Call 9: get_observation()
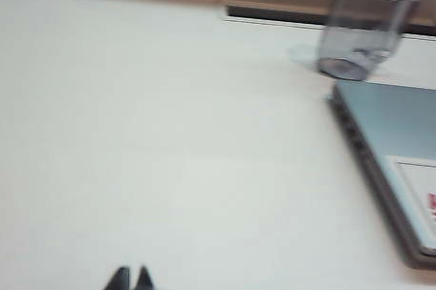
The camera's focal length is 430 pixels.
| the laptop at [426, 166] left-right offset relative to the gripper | right 8.2 inches |
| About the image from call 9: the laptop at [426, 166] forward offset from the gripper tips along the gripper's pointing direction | 8.7 inches |
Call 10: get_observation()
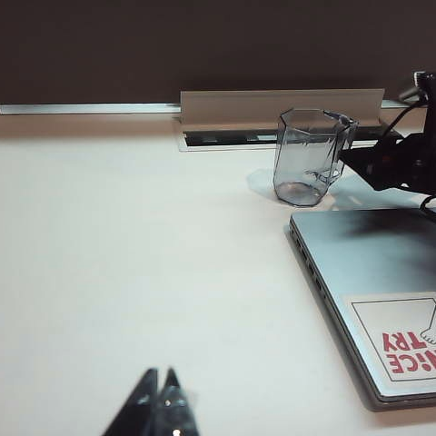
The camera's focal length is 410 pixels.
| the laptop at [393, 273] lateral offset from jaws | right 7.5 inches |
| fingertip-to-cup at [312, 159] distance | 16.4 inches |
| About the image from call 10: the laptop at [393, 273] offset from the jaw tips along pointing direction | 10.1 inches |
